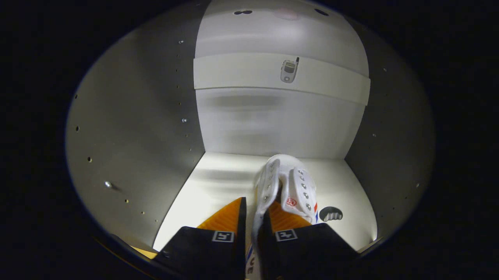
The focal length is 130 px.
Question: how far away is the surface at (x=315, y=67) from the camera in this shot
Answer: around 15.2 cm

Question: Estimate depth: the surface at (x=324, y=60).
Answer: around 14.0 cm

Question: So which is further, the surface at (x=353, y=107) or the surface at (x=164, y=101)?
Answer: the surface at (x=353, y=107)

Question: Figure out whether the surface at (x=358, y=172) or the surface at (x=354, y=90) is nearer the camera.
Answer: the surface at (x=354, y=90)

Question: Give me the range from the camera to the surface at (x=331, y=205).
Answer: around 15.2 cm

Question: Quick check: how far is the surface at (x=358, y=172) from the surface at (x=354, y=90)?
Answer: around 18.9 cm

